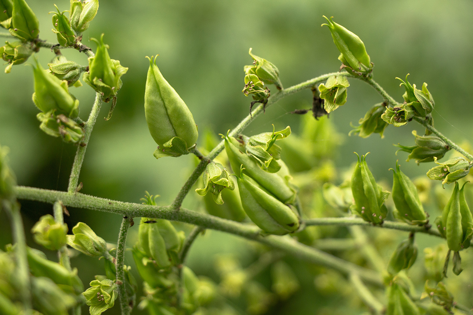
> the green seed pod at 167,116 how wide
About 0.4 inches.
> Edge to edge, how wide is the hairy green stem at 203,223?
About 0.1 inches.
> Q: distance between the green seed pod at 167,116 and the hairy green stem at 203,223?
About 1.2 inches.
